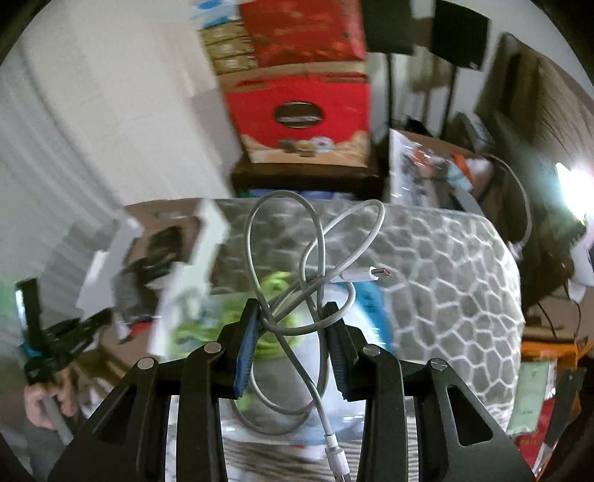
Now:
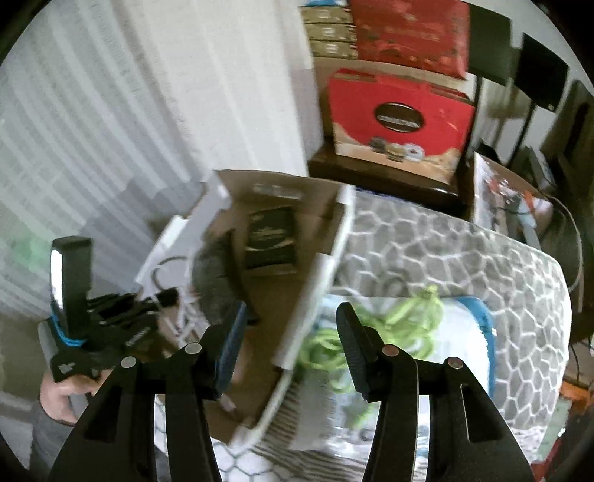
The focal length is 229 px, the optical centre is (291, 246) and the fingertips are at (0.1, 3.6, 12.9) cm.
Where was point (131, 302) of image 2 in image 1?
[77, 324]
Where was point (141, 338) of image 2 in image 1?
[81, 347]
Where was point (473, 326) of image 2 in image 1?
[355, 307]
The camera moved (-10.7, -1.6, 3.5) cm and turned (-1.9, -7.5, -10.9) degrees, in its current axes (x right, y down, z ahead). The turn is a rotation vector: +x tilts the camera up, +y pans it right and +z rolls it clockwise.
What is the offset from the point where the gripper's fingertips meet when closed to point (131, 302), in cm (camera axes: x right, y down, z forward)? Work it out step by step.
Match in image 1: (77, 324)
Lens distortion: too large to triangulate
Depth by eye ≈ 20.7 cm
Right of the camera ≈ -18.0 cm
Down from the camera ≈ 6.4 cm
Offset = (right, down, depth) - fingertips = (-18.0, 6.4, 20.7) - (0.1, 3.6, 12.9) = (-18.1, 2.8, 7.8) cm
Would the fingertips close on that exact spot? no
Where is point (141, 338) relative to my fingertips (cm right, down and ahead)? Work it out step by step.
Match in image 1: (81, 347)
Lens distortion: too large to triangulate
Depth by eye ≈ 16.2 cm
Right of the camera ≈ -13.6 cm
Down from the camera ≈ 8.4 cm
Offset = (right, down, depth) - fingertips = (-13.6, 8.4, 16.2) - (0.1, 3.6, 12.9) = (-13.7, 4.8, 3.3) cm
Would the fingertips close on that exact spot? no
